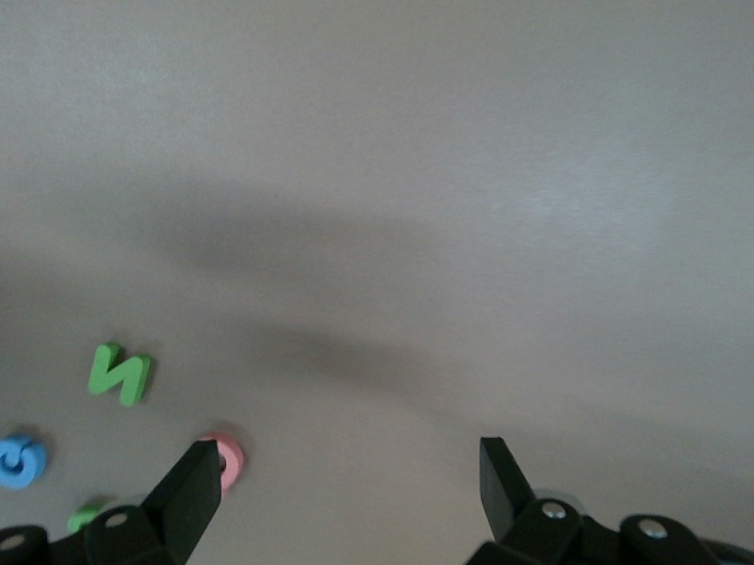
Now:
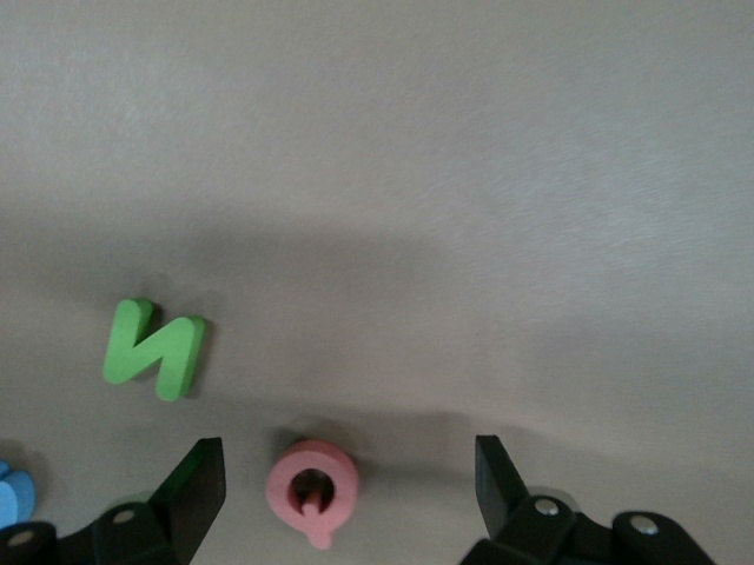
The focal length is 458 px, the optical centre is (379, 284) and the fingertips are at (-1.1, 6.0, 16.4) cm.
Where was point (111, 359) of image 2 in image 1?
[93, 379]
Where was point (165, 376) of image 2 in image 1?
[125, 391]
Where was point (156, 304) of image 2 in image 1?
[121, 346]
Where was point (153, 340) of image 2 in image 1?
[118, 369]
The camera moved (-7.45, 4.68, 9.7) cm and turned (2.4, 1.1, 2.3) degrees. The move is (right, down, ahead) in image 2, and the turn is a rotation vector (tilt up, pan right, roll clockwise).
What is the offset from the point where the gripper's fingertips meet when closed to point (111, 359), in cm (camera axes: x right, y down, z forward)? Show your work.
Match in image 1: (93, 379)
Lens distortion: small
Corrected for the turn = (93, 379) rotated by (-2.4, -1.1, -2.3) degrees = (82, 412)
Parallax in y = 412 - 359 = 53 px
Pixels from centre = 412 - 284 = 128 px
Depth = (focal length · move down - pixels from centre · move ahead) / parallax = (458 · 4.68 - 128 · 9.7) / 53 = (2143.44 - 1241.6) / 53 = 901.84 / 53 = 17.0 cm
Right of the camera ≈ -10.1 cm
Down from the camera ≈ 2.8 cm
Offset = (right, down, depth) - fingertips = (-10.1, 2.8, 17.0) - (-1.1, 6.0, 16.4) = (-9.0, -3.2, 0.6) cm
Between the fingers? no
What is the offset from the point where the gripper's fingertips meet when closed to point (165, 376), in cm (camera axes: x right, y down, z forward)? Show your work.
Match in image 1: (125, 391)
Lens distortion: small
Corrected for the turn = (125, 391) rotated by (-2.4, -1.1, -2.3) degrees = (115, 423)
Parallax in x = 115 - 165 = -50 px
Pixels from centre = 115 - 379 = -264 px
Depth = (focal length · move right - pixels from centre · move ahead) / parallax = (458 · (-7.45) - (-264) · 9.7) / (-50) = (-3412.1 - (-2560.8)) / (-50) = -851.3 / (-50) = 17.0 cm
Right of the camera = (x - centre x) · depth / focal length = (165 - 379) · 17.0 / 458 = -7.9 cm
Down from the camera = (y - centre y) · depth / focal length = (376 - 284) · 17.0 / 458 = 3.4 cm
Offset = (right, down, depth) - fingertips = (-7.9, 3.4, 17.0) - (-1.1, 6.0, 16.4) = (-6.8, -2.6, 0.6) cm
Between the fingers? no
